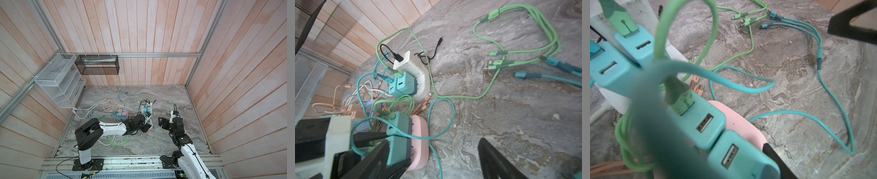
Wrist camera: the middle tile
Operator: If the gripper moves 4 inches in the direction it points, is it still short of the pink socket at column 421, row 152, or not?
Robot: No.
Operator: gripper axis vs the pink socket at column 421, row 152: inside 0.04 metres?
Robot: No.
